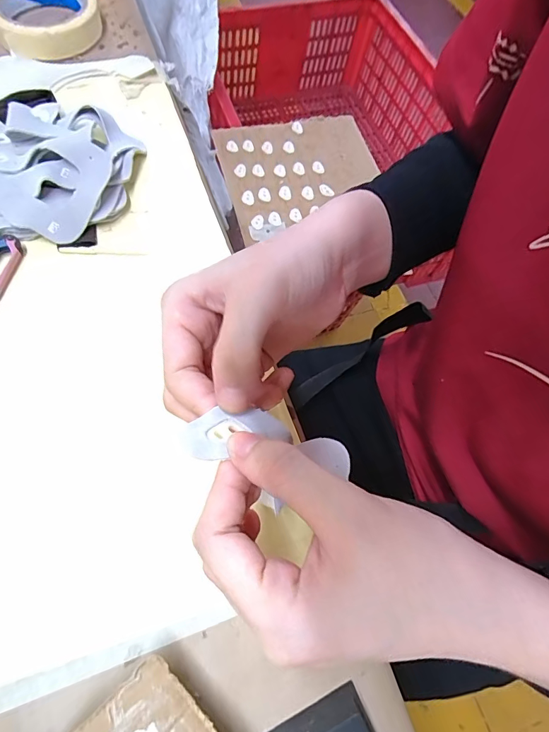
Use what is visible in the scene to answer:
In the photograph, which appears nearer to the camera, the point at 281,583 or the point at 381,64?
the point at 281,583

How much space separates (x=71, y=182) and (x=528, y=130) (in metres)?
0.280

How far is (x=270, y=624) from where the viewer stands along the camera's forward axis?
0.131 meters

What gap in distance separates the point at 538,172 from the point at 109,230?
27.0 cm

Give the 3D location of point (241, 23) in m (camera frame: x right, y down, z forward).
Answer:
(-0.072, -0.674, 0.852)

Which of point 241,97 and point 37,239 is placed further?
point 241,97

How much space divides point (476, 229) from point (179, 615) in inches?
10.76

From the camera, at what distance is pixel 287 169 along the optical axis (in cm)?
65.7

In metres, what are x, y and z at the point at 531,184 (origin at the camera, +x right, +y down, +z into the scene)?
(0.128, -0.091, 0.229)

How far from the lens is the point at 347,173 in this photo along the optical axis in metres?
0.656

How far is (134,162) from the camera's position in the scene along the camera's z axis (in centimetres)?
32.8

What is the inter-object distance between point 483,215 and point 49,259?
0.931 ft

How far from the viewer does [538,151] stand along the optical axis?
221mm

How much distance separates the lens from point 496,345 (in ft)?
0.874

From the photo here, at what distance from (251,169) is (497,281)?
490 millimetres

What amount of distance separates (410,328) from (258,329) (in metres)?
0.334

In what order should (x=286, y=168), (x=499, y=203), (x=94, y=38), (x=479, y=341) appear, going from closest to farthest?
(x=499, y=203) → (x=479, y=341) → (x=94, y=38) → (x=286, y=168)

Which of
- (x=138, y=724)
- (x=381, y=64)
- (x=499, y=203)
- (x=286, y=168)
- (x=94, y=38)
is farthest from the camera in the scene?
(x=381, y=64)

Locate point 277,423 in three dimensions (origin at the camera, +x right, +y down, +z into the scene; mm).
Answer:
(0, 26, 181)

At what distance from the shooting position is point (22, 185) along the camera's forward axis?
291mm

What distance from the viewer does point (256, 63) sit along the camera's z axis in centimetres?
93.1

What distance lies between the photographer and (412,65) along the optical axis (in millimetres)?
862

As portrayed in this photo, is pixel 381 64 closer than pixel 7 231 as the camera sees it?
No
